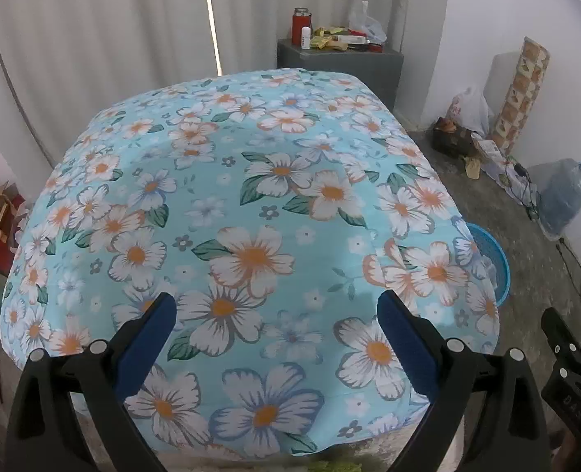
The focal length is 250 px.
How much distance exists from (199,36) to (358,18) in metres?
0.767

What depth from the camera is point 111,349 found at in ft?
0.192

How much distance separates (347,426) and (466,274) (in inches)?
6.96

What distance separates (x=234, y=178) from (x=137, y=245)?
0.398ft

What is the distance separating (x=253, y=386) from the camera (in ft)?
0.478

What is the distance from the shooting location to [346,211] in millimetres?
230

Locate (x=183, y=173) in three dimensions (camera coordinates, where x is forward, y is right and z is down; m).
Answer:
(0.263, -0.121, -0.070)

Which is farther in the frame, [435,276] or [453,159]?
[453,159]

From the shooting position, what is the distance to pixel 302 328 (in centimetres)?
17.3

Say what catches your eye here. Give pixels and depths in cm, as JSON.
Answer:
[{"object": "flowered tablecloth", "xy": [235, 210], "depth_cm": 23.1}]

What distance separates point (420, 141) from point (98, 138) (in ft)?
4.324

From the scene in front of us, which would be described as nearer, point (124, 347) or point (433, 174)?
point (124, 347)

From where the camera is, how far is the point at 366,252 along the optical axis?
209 mm

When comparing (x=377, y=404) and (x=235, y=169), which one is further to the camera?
(x=235, y=169)

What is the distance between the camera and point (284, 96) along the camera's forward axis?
1.203 ft

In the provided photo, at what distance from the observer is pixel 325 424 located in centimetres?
13.1

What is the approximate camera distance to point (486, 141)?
0.960 meters

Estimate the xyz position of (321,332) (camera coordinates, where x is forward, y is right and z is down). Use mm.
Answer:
(172, 22, 69)
